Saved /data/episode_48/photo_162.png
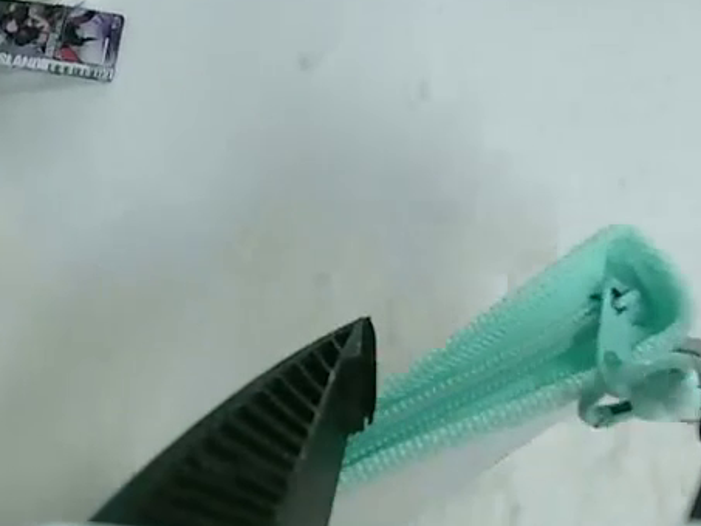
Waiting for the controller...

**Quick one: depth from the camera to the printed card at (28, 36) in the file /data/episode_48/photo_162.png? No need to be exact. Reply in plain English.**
The printed card at (28, 36) in the file /data/episode_48/photo_162.png sits about 45 cm away.

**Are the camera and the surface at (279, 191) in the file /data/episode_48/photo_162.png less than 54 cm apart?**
Yep.

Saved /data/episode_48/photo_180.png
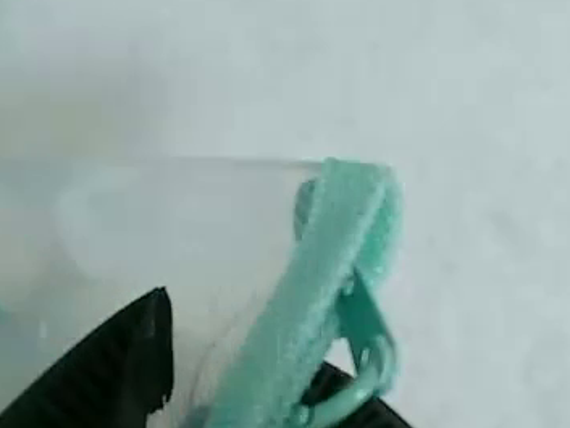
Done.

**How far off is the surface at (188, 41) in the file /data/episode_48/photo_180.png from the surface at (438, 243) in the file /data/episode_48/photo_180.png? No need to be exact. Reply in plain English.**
That's roughly 8 cm.

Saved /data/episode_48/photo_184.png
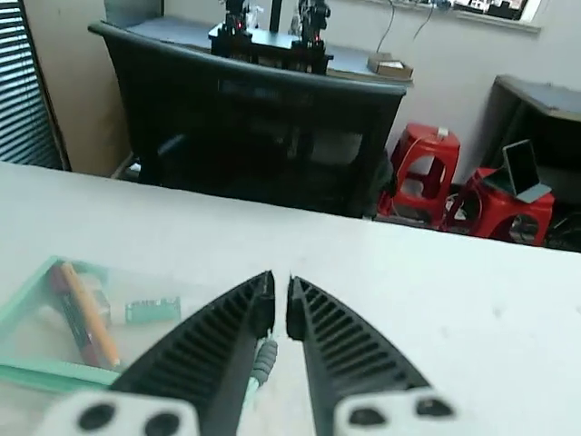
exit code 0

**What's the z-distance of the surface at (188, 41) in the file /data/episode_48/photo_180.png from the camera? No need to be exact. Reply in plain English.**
The depth is 18 cm.

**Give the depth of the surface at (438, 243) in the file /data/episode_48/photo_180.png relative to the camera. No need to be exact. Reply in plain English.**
19 cm, roughly.

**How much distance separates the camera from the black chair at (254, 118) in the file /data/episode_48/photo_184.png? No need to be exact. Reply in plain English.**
Looks like 64 cm.

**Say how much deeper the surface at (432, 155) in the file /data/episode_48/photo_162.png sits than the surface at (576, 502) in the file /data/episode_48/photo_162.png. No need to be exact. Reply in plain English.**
Close to 6 cm.

